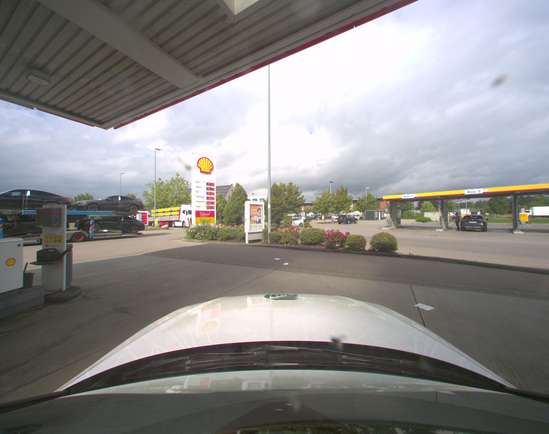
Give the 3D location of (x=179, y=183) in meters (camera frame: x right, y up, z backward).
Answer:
(-30.39, 9.78, -63.47)

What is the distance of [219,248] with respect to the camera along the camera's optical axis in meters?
11.1

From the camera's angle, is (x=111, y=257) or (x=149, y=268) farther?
(x=111, y=257)

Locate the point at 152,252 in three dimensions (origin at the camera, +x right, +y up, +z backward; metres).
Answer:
(-6.30, -1.83, -10.29)

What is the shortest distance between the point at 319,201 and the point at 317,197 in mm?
2824

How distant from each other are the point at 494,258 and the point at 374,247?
451 centimetres

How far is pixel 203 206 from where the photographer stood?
1761cm

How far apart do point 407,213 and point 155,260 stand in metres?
79.8

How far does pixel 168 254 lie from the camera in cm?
942

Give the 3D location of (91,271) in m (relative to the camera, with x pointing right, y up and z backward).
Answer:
(-5.82, -1.70, -6.39)

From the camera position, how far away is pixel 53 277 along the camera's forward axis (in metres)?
4.23

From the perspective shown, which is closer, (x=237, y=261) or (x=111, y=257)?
(x=237, y=261)

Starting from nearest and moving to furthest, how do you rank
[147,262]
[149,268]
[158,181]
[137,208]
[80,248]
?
[149,268], [147,262], [80,248], [137,208], [158,181]

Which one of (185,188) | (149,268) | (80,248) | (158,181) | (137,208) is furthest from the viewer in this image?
(158,181)

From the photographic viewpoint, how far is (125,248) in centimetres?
1163

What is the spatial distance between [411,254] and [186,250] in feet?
34.9

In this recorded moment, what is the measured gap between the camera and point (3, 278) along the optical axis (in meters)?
3.21

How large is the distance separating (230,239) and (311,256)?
7.21m

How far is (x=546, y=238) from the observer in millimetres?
13315

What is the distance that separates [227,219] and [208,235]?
19.4 m

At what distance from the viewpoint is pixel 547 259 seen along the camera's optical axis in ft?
25.4

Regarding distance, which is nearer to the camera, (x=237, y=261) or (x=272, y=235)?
(x=237, y=261)

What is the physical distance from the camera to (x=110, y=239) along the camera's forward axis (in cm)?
1705
